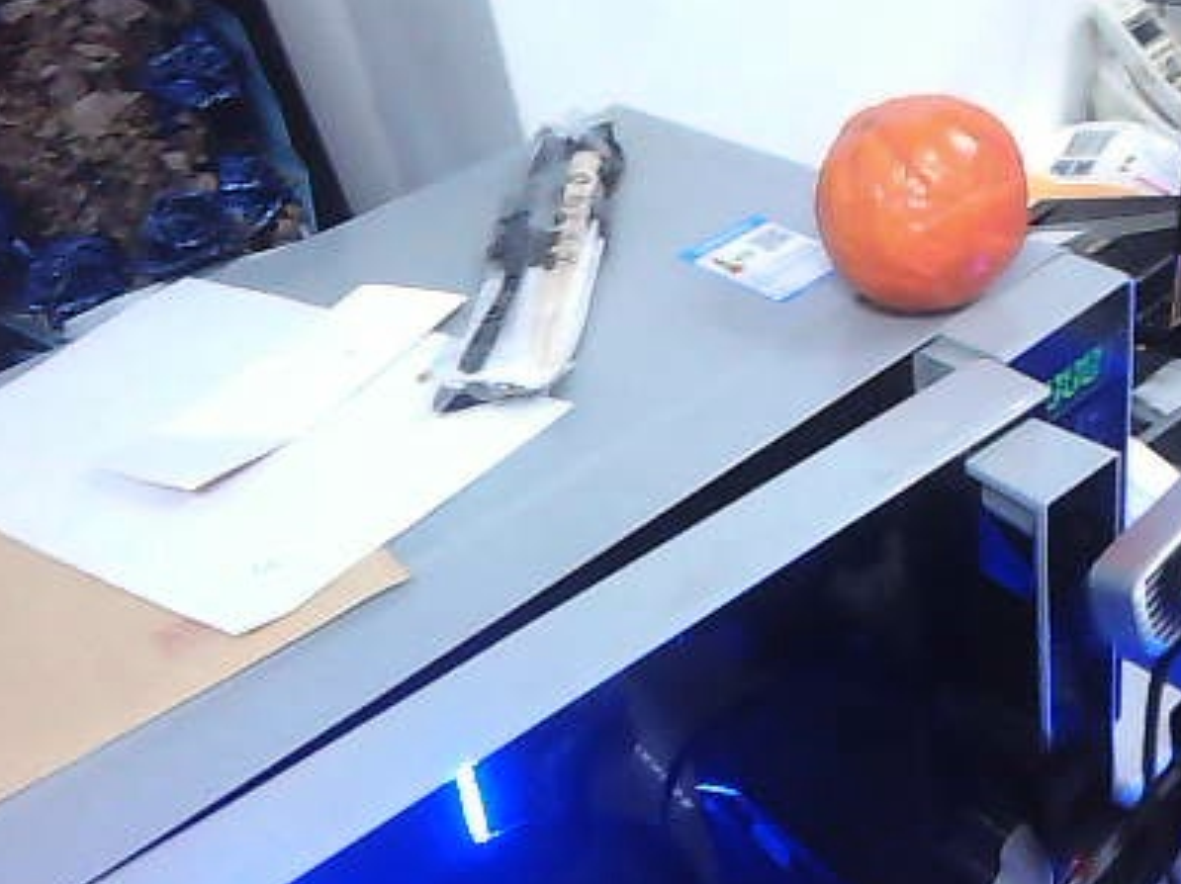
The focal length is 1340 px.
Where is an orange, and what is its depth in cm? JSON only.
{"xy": [921, 203], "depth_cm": 45.0}
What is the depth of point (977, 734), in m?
0.461
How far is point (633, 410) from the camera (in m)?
0.463
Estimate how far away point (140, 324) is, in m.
0.554
